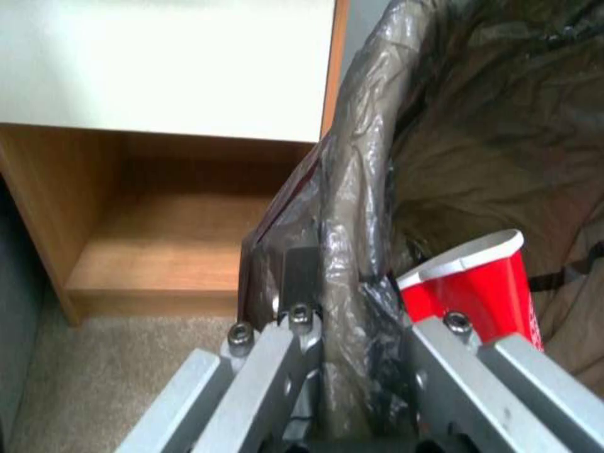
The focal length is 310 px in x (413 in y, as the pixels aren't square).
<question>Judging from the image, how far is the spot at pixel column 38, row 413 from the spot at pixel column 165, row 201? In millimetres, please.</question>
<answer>310</answer>
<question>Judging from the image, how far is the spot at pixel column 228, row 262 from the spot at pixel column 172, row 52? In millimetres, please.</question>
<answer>297</answer>
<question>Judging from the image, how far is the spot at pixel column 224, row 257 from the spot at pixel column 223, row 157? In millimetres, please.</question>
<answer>236</answer>
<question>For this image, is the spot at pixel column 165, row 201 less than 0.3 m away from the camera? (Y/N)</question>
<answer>N</answer>
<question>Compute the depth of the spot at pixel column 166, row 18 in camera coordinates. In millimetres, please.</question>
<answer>270</answer>
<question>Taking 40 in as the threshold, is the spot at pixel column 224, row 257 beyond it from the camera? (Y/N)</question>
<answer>N</answer>
